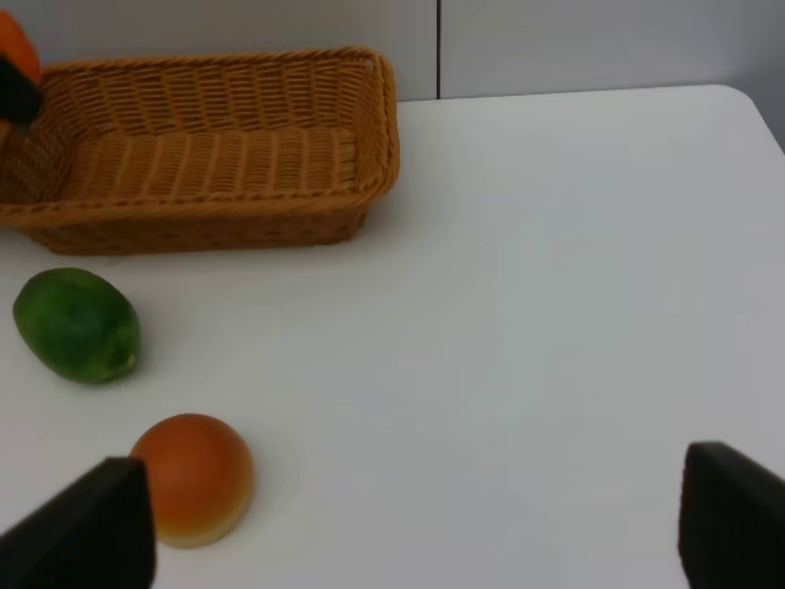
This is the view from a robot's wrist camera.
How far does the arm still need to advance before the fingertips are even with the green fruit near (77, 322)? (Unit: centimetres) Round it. 31
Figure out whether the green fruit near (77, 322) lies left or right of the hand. left
